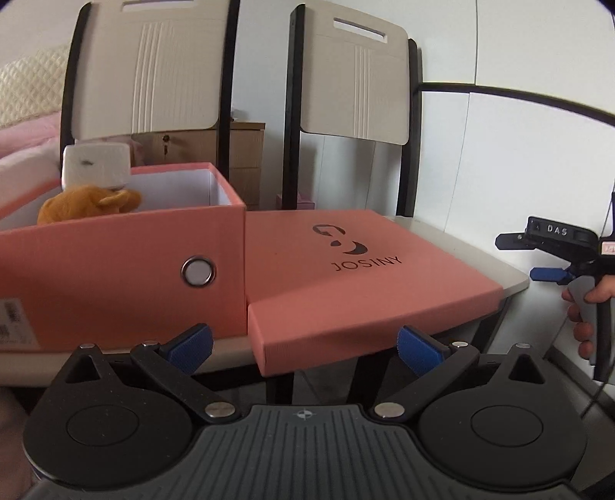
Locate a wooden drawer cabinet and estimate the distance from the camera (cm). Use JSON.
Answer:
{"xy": [238, 162], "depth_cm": 95.3}

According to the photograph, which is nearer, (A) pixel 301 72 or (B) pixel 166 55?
(B) pixel 166 55

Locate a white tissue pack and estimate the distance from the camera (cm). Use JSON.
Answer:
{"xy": [96, 165], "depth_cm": 25.1}

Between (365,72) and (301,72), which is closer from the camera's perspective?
(301,72)

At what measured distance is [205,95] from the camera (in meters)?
0.441

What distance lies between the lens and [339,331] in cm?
21.4

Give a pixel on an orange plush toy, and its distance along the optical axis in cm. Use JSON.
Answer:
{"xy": [88, 204], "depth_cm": 20.2}

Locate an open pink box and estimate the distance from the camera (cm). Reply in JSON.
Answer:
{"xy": [115, 262], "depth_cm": 17.2}

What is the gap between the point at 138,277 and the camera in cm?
18.5

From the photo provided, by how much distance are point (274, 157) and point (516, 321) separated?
1.277m

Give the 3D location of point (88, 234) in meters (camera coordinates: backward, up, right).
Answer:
(-0.157, 0.016, -0.148)

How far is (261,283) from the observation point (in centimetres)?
26.7

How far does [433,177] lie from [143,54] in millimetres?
677

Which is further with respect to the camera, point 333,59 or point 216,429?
point 333,59

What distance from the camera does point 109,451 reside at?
0.125 feet

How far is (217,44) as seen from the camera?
40.9 centimetres

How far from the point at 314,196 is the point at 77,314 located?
1.141m

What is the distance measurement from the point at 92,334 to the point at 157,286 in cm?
7.8

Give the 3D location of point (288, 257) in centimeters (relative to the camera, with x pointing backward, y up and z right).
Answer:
(-32.5, 0.1, -1.8)

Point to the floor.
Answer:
[599,430]

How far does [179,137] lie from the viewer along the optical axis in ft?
2.680

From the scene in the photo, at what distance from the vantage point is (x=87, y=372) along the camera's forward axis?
0.072 metres
